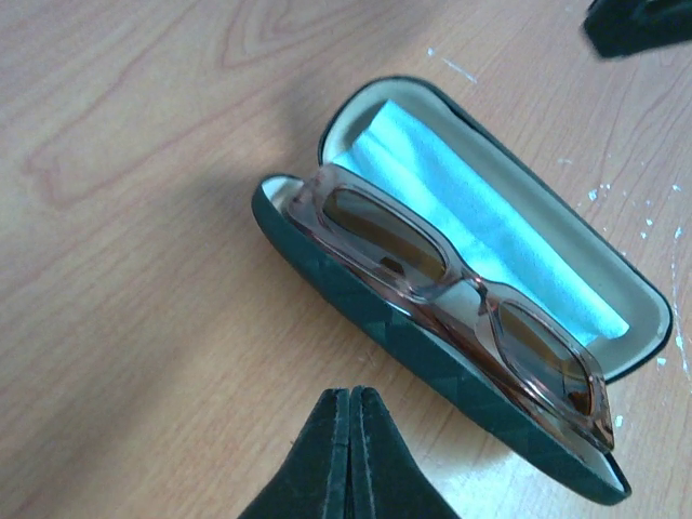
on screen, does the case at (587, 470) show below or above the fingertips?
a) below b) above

a)

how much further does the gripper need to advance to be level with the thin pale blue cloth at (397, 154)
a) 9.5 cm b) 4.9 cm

a)

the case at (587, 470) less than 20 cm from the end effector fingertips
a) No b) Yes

b)

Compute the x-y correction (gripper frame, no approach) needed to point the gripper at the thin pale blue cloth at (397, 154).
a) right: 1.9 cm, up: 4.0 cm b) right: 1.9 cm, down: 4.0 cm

a)

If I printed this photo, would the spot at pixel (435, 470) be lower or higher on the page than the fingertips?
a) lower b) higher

a)

